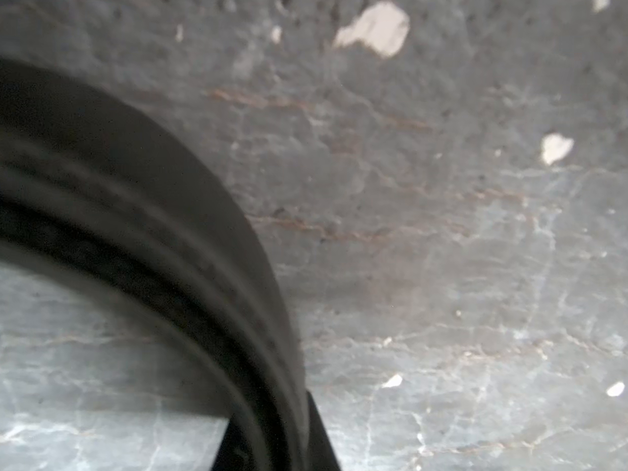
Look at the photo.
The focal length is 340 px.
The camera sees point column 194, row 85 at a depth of 0.06 m.
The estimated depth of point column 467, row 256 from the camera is 0.09 m.
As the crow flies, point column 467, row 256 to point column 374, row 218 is 0.03 m.
